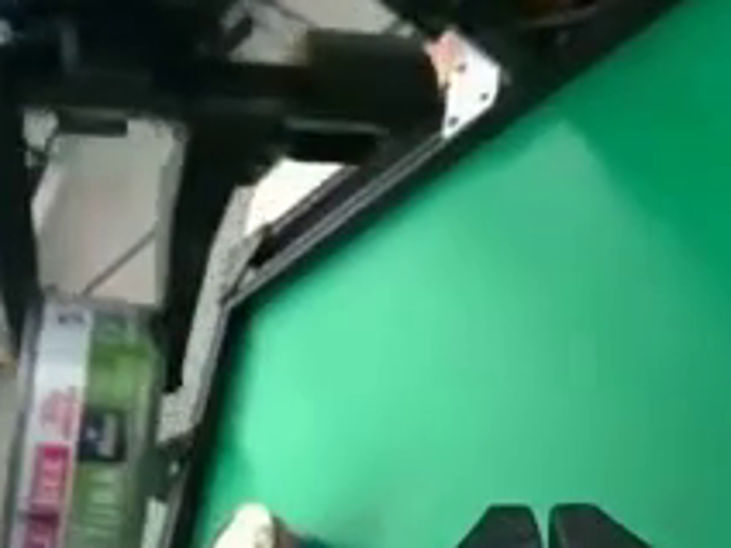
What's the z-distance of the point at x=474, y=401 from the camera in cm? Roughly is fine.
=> 62 cm.
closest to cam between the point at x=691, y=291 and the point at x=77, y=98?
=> The point at x=77, y=98.
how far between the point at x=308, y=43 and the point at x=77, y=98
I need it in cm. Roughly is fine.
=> 7 cm.
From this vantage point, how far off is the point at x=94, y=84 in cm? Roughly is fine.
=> 31 cm.
